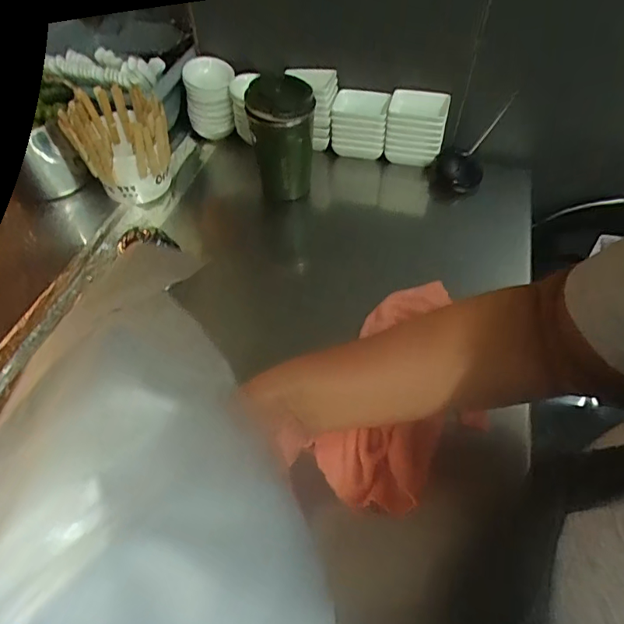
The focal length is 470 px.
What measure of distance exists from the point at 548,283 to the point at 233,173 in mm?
551

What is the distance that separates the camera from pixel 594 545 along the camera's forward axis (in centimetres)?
19.0

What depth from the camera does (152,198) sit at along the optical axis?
0.649m

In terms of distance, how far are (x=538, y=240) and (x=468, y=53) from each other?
37.8cm

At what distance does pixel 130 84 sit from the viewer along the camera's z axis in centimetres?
62.5

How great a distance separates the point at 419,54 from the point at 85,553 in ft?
2.006

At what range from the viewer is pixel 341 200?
77.5cm

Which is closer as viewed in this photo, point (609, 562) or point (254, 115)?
point (609, 562)

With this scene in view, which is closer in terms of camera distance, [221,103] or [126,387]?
[126,387]

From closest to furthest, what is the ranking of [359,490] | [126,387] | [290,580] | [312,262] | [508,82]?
[126,387] → [290,580] → [359,490] → [508,82] → [312,262]

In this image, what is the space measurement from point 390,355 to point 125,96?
1.765ft

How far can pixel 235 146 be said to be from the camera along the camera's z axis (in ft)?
2.431

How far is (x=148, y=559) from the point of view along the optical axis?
13.5 cm

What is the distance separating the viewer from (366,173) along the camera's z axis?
2.377ft

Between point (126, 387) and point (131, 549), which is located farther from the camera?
point (126, 387)

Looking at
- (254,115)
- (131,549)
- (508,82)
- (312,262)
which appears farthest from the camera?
(312,262)

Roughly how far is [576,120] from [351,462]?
0.515m

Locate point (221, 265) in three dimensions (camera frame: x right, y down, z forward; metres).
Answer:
(-0.160, -0.082, 0.821)

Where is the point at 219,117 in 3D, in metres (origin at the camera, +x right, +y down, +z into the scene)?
(-0.142, -0.298, 0.715)

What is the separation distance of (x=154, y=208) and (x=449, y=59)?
42.2 centimetres

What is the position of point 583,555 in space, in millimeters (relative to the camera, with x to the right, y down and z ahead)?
(112, 101, 193)

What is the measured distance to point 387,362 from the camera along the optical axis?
1.096ft

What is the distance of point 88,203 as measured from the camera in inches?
27.25
